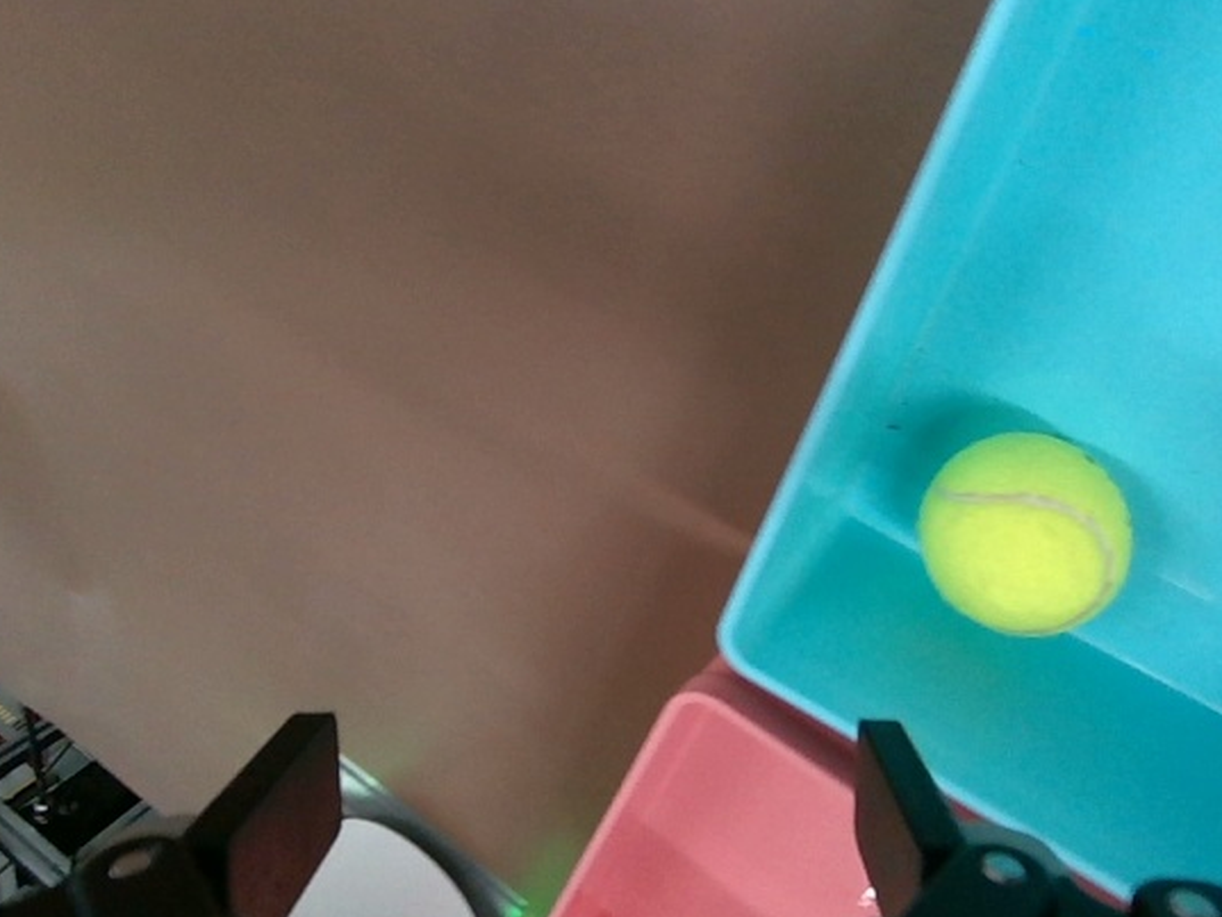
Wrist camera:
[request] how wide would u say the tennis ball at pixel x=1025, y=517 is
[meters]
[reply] 0.071 meters.
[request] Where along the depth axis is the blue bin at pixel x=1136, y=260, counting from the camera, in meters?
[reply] 0.295 meters.
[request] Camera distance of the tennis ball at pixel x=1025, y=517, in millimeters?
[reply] 301 millimeters.
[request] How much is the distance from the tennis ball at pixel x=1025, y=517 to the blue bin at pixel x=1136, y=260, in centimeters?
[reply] 9.5 centimeters.
